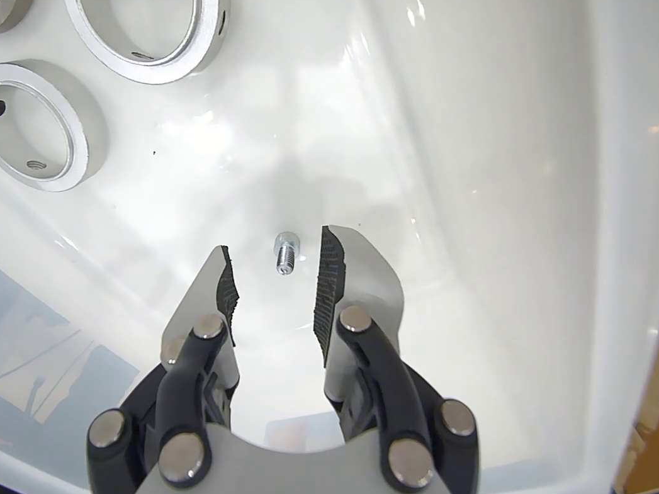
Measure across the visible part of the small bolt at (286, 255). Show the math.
Real span: about 2.1 cm
Opposite edges: (286, 231), (286, 275)
Span in pixels = 275 - 231 = 44 px
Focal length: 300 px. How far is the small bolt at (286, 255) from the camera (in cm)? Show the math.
Depth = focal length * real span / span in pixels = 300 * 2.1 / 44 = 14.3 cm
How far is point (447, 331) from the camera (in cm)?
18.6
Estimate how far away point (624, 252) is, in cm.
11.3
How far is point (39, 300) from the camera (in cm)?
19.4
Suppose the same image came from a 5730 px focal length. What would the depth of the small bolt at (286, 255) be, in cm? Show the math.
Depth = focal length * real span / span in pixels = 5730 * 2.1 / 44 = 273.5 cm
